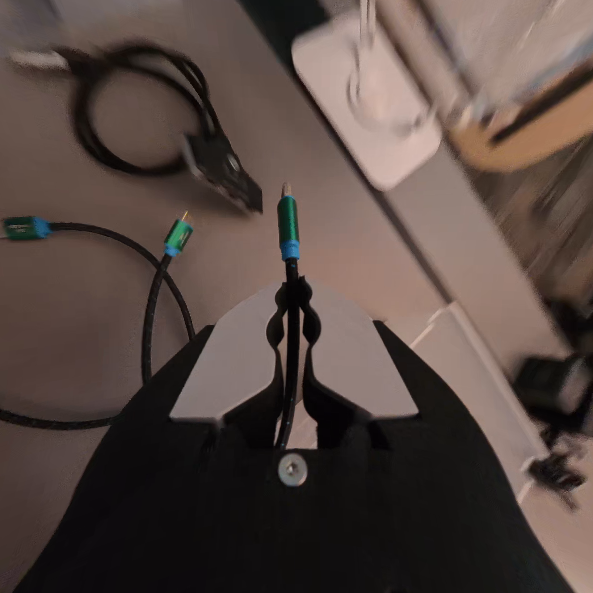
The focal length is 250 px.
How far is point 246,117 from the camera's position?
308 mm

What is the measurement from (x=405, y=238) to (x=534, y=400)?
13.37 inches

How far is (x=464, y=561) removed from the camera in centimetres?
3.9

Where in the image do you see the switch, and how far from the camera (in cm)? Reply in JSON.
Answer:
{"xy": [224, 173], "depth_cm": 23.5}

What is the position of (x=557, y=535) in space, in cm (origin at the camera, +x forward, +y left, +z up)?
(43.6, -45.8, -41.8)

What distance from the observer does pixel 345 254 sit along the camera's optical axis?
1.107 feet

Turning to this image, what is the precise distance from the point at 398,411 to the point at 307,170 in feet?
1.079

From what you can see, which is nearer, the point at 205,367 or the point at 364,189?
the point at 205,367

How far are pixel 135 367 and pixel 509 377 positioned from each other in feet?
1.804

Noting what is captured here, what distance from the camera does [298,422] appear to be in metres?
0.256

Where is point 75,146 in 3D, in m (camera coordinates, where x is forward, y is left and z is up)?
(0.250, 0.222, 0.151)

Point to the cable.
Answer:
(290, 337)

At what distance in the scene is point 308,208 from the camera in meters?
0.325

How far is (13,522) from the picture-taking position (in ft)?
0.694

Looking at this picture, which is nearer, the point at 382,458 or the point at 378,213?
the point at 382,458

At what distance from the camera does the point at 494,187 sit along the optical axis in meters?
1.513

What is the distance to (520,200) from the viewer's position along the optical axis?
5.181ft

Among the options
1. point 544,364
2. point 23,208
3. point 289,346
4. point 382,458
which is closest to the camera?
point 382,458

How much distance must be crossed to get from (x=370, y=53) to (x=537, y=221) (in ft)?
6.304
